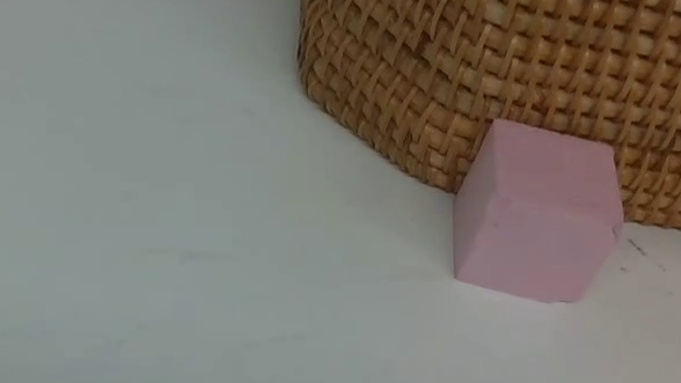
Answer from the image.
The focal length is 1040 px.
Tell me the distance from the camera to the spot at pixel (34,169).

I'd say 30.2cm.

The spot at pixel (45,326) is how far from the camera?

Depth: 25.7cm.

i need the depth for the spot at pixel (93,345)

Depth: 25.7cm.

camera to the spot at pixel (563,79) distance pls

31.3cm from the camera.

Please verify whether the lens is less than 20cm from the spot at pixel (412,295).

Nope.

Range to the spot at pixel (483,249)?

Roughly 30.1cm from the viewpoint.

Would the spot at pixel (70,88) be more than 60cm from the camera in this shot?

Nope.

